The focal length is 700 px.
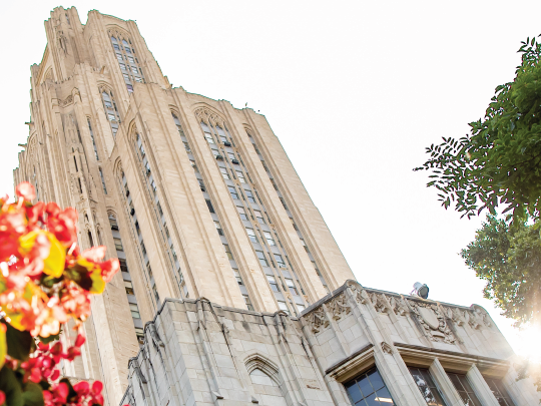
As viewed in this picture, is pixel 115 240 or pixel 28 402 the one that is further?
pixel 115 240

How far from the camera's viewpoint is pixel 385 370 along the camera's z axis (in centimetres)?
1984

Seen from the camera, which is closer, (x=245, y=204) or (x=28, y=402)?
(x=28, y=402)

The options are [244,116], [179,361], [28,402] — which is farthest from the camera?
[244,116]

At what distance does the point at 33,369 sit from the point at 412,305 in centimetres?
2049

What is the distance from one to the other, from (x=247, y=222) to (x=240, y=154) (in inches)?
378

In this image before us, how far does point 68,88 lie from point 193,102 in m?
23.5

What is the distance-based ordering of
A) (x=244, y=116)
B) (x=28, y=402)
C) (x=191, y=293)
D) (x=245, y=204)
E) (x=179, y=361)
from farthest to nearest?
(x=244, y=116), (x=245, y=204), (x=191, y=293), (x=179, y=361), (x=28, y=402)

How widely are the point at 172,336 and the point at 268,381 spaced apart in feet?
10.0

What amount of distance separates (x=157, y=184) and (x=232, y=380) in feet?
107

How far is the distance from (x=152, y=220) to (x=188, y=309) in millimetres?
30393

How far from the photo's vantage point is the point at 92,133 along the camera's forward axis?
69639mm

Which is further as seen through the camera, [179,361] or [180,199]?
[180,199]

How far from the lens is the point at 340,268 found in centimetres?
4684

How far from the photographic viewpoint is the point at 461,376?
71.3ft

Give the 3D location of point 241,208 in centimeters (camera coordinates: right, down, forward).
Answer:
(-212, 36, 5003)

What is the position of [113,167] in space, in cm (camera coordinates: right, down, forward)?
(-1411, -314, 6204)

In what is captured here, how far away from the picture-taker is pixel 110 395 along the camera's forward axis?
44.9 metres

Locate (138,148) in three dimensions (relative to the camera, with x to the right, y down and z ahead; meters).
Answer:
(-10.85, -4.42, 56.87)

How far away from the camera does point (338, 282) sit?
148 feet

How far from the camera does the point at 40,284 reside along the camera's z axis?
314 cm

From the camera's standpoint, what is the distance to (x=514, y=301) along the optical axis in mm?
30015

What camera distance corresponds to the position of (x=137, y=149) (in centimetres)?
5689
